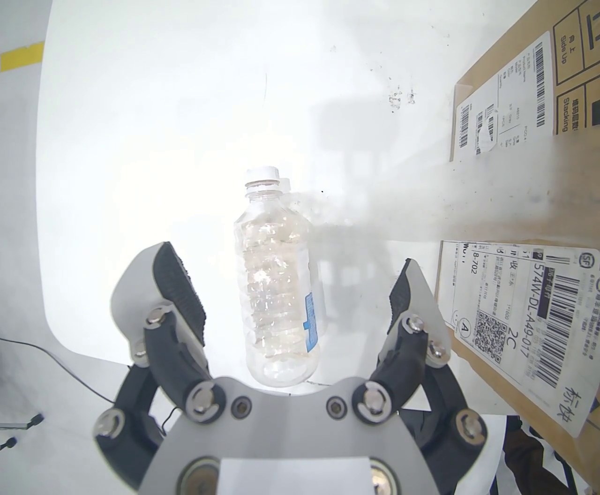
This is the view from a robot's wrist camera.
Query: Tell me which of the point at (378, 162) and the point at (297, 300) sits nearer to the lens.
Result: The point at (297, 300)
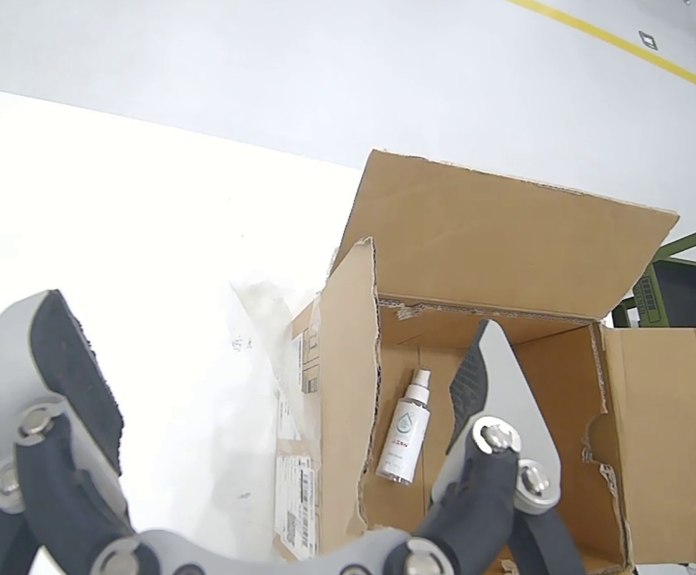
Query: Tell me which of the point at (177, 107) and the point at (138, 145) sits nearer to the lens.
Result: The point at (138, 145)
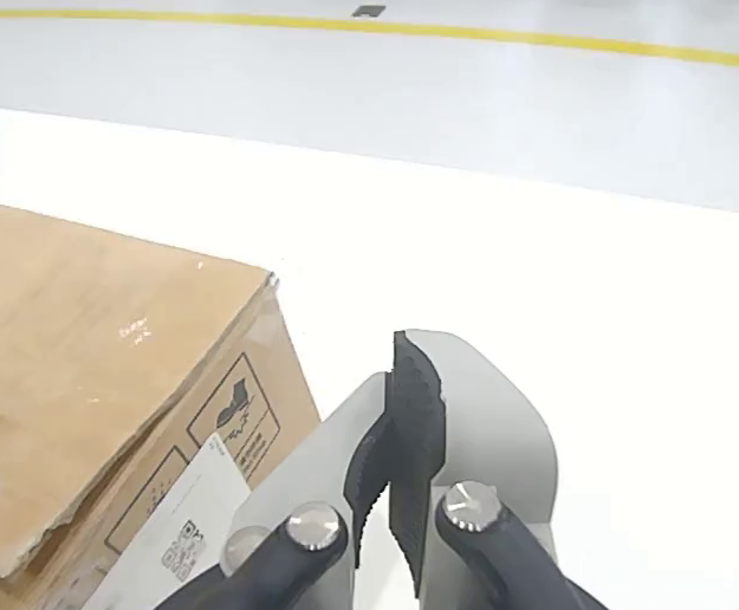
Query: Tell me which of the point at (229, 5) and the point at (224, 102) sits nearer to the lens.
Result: The point at (224, 102)
